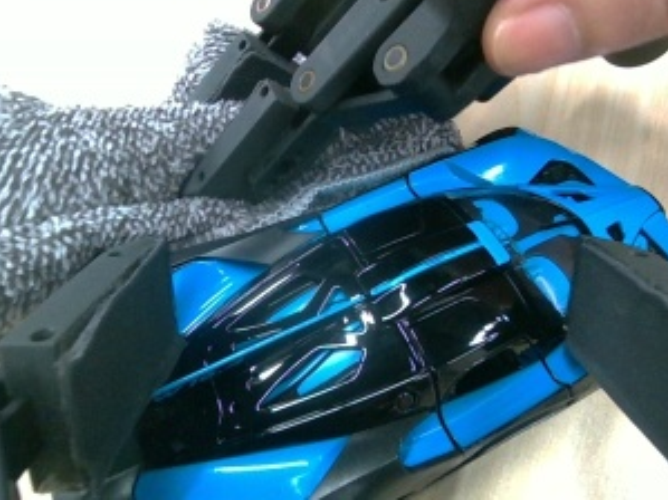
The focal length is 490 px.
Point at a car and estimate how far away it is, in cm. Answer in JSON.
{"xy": [374, 358], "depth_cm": 9.2}
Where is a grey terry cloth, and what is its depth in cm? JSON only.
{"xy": [5, 181], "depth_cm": 10.1}
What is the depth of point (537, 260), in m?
0.108
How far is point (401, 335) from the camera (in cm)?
9.4
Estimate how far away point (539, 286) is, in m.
0.103
